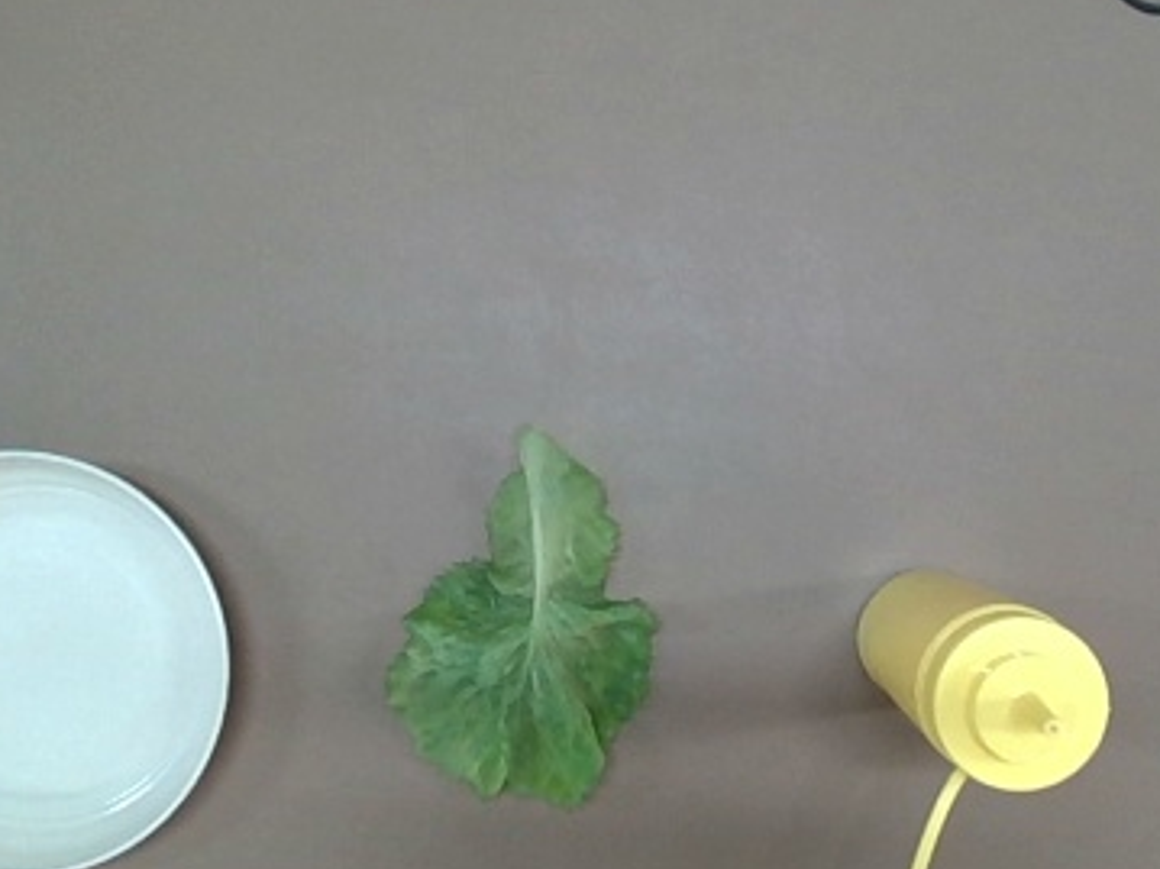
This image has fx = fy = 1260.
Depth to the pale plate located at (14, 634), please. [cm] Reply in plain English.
The pale plate located at (14, 634) lies at roughly 59.2 cm from the camera.
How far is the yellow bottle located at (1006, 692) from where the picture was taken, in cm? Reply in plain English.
The yellow bottle located at (1006, 692) sits 42.4 cm from the camera.
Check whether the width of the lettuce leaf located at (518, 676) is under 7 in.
Yes
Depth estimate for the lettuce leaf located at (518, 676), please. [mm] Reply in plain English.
The lettuce leaf located at (518, 676) sits 580 mm from the camera.
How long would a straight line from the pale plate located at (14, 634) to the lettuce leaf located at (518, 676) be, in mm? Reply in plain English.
Between the pale plate located at (14, 634) and the lettuce leaf located at (518, 676), the distance is 243 mm.
